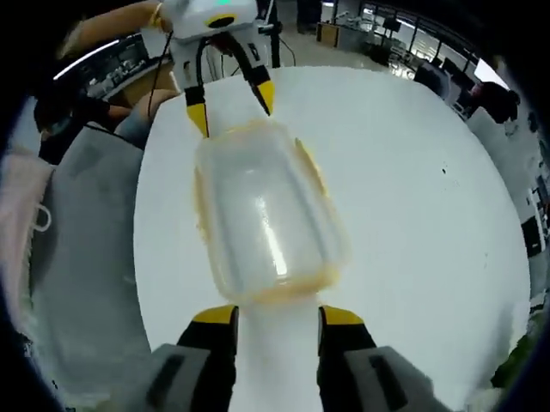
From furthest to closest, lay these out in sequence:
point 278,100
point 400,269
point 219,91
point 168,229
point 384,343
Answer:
point 219,91 → point 278,100 → point 168,229 → point 400,269 → point 384,343

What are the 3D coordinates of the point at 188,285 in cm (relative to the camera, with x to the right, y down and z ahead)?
(-10.7, 7.9, 19.2)

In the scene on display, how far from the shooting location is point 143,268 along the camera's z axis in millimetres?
201

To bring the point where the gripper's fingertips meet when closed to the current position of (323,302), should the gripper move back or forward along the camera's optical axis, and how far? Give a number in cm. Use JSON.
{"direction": "forward", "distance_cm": 5.2}

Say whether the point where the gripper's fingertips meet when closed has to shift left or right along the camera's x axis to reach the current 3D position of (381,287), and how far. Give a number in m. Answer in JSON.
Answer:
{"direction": "right", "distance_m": 0.115}

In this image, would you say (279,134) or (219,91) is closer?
(279,134)

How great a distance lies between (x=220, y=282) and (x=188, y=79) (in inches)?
9.30

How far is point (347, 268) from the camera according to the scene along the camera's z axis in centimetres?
19.3

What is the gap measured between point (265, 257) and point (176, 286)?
0.121 metres

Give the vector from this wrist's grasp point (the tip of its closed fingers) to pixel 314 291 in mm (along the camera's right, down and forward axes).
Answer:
(30, 23, 58)

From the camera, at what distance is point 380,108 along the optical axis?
32.2 cm

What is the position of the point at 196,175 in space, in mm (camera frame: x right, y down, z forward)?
(-124, -70, 254)

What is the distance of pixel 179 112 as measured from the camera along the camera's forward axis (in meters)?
0.342

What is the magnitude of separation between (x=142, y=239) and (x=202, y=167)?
14.8 cm

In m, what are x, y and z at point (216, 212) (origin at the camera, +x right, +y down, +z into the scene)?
(-0.078, -0.011, 0.228)

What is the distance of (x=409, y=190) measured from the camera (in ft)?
0.758

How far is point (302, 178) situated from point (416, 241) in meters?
0.190

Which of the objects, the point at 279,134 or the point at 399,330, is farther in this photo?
the point at 279,134

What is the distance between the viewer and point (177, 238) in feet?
0.710

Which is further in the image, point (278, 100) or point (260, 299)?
point (278, 100)

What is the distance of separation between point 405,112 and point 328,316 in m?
0.519

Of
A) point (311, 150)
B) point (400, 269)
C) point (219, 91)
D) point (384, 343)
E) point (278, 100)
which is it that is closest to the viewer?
point (384, 343)

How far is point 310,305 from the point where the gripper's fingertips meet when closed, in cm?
6.9

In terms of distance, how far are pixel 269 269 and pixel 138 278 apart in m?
0.192

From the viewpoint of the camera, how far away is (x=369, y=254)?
0.197 meters

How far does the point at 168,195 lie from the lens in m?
0.244

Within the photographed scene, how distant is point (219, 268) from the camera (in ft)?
0.656
